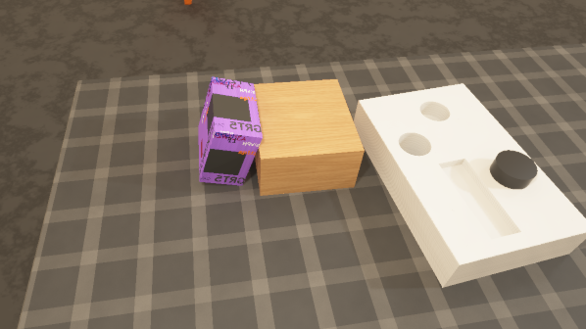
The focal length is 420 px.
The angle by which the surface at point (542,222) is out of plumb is 90 deg.
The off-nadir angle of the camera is 41 deg.
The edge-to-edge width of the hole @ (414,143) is 3.3 cm.
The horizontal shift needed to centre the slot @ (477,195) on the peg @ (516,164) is 4.7 cm.
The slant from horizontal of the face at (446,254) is 89 deg.
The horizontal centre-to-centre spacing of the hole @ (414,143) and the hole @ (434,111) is 6.0 cm.
